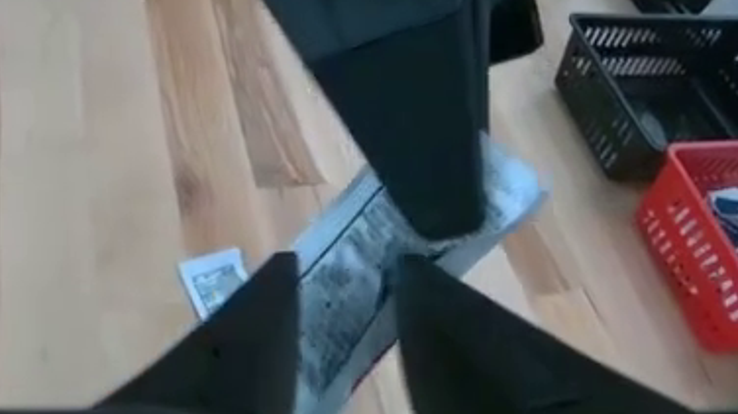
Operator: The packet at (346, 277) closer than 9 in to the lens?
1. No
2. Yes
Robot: 2. Yes
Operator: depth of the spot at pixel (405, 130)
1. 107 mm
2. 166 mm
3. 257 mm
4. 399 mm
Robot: 1. 107 mm
